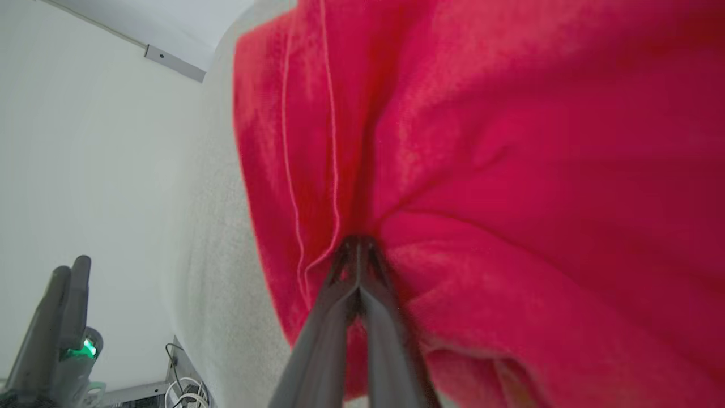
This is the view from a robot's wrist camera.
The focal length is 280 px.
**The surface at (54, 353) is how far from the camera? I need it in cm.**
I'd estimate 18.4 centimeters.

